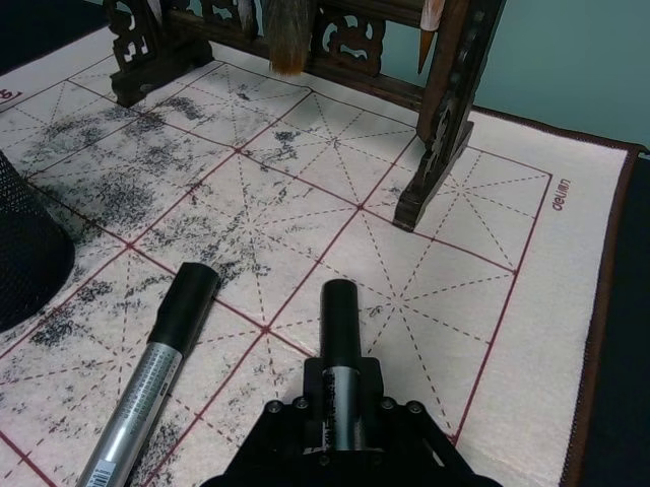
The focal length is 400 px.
In terms of distance from the camera, by what margin does pixel column 245, row 66 exceed pixel column 88, row 169? Answer: The distance from the camera to pixel column 245, row 66 exceeds that to pixel column 88, row 169 by 3.7 in.
Find which of pixel column 314, row 118 and pixel column 73, row 344 lies farther from the camera. Answer: Ranking pixel column 314, row 118 and pixel column 73, row 344 by depth, the farther comes out as pixel column 314, row 118.
Quick one: depth of pixel column 565, row 24? Answer: The range from the camera to pixel column 565, row 24 is 10.5 in.
